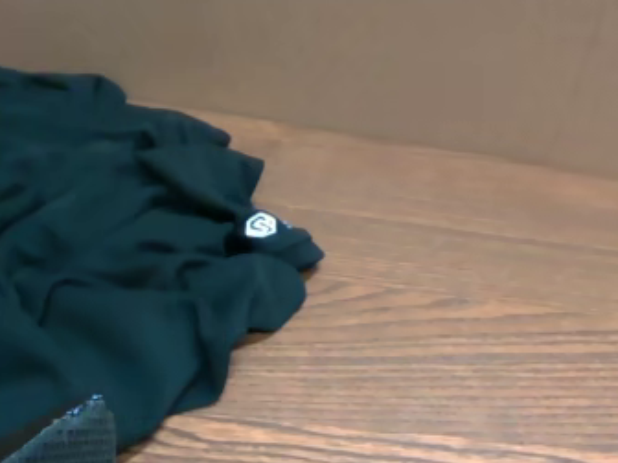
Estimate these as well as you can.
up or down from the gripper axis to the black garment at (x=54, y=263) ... Down
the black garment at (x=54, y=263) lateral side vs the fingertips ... Left
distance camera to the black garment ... 318 mm
